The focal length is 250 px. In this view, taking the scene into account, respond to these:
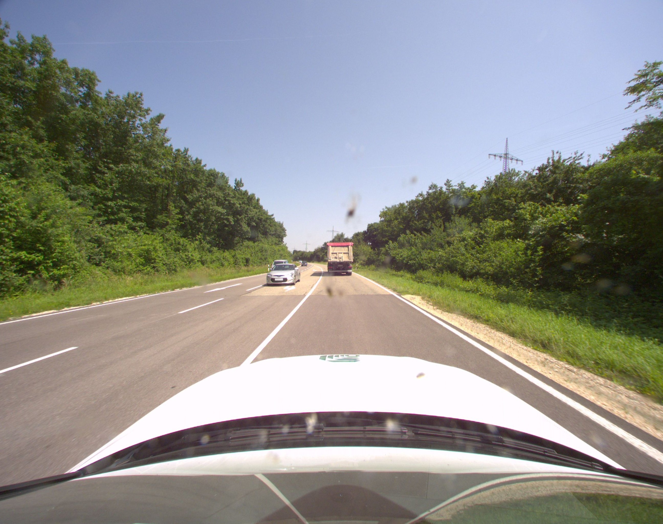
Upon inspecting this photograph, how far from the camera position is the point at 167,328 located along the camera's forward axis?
5819 mm

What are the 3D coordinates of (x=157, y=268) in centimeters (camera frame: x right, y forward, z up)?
(-1416, 1972, -60)

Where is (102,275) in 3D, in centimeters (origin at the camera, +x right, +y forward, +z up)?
(-1413, 1499, -88)

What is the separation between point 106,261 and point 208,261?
12336 mm

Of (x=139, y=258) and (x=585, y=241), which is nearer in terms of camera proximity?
(x=585, y=241)

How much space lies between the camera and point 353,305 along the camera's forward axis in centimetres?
857

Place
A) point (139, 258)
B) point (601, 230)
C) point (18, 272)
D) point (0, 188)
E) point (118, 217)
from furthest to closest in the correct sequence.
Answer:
point (118, 217)
point (139, 258)
point (18, 272)
point (0, 188)
point (601, 230)

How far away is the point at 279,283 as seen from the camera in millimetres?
17122

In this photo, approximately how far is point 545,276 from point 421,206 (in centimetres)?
2769

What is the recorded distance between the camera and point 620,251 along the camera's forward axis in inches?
355

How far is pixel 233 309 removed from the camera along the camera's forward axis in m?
8.17

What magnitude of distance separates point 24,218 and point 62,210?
1.24 metres

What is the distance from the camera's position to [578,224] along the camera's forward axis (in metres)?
9.99

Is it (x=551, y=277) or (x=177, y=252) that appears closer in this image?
(x=551, y=277)

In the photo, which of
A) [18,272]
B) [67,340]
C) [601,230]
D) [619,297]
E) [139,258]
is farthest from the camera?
[139,258]

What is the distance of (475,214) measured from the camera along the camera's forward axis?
2996 cm

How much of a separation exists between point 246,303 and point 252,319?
283cm

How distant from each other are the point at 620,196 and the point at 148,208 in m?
49.1

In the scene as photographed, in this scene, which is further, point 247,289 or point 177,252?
point 177,252

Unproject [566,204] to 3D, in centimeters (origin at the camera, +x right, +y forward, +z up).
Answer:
(1305, 1405, 315)

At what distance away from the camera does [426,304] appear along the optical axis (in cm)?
894

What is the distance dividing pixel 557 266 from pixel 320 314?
10.6 m

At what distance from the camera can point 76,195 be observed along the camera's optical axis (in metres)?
21.6
